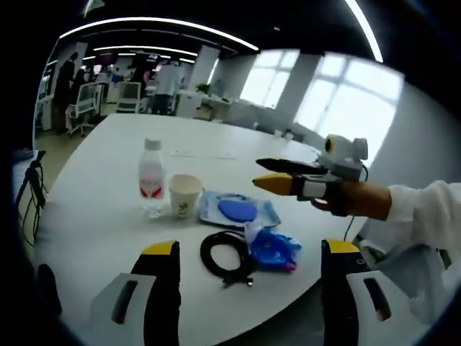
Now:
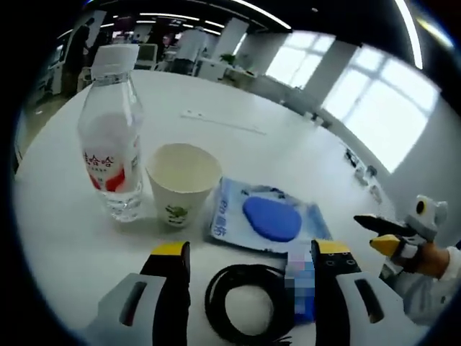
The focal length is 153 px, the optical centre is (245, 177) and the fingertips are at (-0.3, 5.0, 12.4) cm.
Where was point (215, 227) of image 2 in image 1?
[202, 215]
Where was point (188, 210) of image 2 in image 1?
[188, 205]
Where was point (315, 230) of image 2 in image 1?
[268, 215]
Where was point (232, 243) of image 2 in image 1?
[212, 222]
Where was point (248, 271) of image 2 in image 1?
[223, 236]
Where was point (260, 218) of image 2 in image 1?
[228, 210]
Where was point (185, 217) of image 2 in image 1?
[187, 209]
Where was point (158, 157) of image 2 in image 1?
[172, 181]
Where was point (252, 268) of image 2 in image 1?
[225, 234]
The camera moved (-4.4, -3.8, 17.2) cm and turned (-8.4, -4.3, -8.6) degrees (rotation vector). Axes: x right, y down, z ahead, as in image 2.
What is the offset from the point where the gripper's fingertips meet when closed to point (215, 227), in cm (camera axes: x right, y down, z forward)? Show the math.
Match in image 1: (202, 215)
Lens distortion: small
With the camera's turn undone = (202, 215) rotated by (8.4, 4.3, 8.6) degrees = (212, 186)
Disparity in y = 186 - 227 = -41 px
Pixels from centre = 186 - 177 = 9 px
Depth = (focal length * move down - pixels from centre * move ahead) / disparity = (153 * (-3.8) - 9 * 17.2) / (-41) = (-581.4 - 154.8) / (-41) = -736.2 / (-41) = 18.0 cm
Right of the camera ~ -3.7 cm
Down from the camera ~ 6.2 cm
From the fingertips = (right, down, depth) - fingertips = (-3.7, 6.2, 18.0) - (-0.3, 5.0, 12.4) = (-3.4, 1.2, 5.6) cm
Would the fingertips close on that exact spot? no
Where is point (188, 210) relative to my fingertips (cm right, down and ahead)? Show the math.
Match in image 1: (188, 205)
Lens distortion: small
With the camera's turn undone = (188, 205) rotated by (8.4, 4.3, 8.6) degrees = (200, 174)
Disparity in y = 174 - 210 = -36 px
Pixels from centre = 174 - 177 = -3 px
Depth = (focal length * move down - pixels from centre * move ahead) / disparity = (153 * (-3.8) - (-3) * 17.2) / (-36) = (-581.4 - (-51.6)) / (-36) = -529.8 / (-36) = 14.7 cm
Right of the camera ~ -5.9 cm
Down from the camera ~ 3.4 cm
From the fingertips = (right, down, depth) - fingertips = (-5.9, 3.4, 14.7) - (-0.3, 5.0, 12.4) = (-5.6, -1.6, 2.3) cm
Would the fingertips close on that exact spot? no
